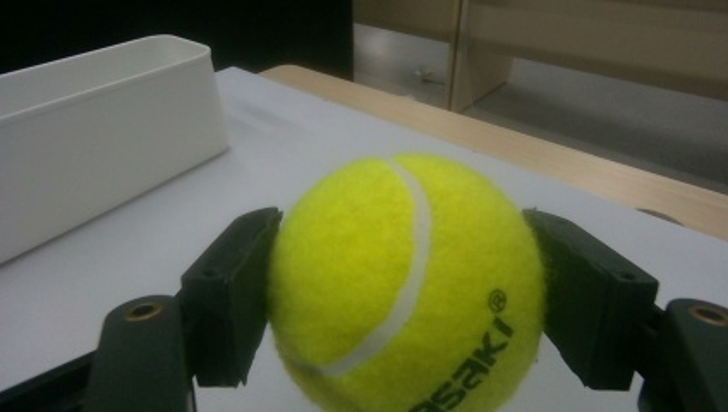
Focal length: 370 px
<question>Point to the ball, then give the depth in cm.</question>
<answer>(404, 284), 5.9 centimeters</answer>
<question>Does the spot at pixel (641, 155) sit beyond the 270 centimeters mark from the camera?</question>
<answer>no</answer>
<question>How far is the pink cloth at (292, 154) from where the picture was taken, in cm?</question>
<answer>not found</answer>
